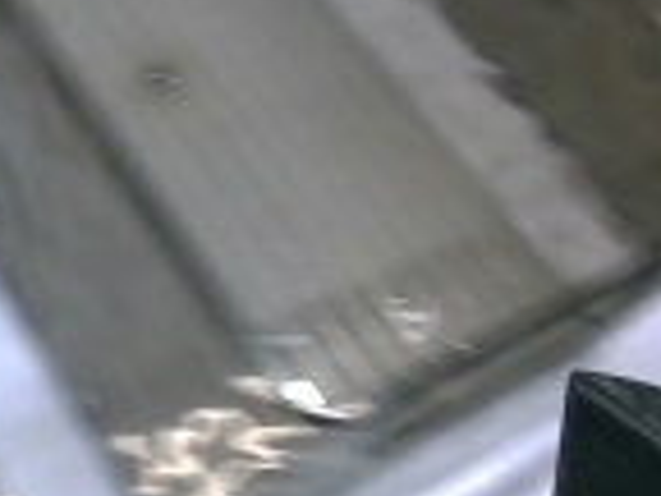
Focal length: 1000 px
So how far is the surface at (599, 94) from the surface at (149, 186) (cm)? 11.9 centimeters
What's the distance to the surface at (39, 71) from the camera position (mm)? 275 millimeters
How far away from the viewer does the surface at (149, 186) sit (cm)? 26.6 centimeters
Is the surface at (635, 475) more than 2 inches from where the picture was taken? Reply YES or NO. YES
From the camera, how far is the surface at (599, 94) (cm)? 27.8 centimeters
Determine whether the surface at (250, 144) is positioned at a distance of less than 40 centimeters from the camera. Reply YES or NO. YES
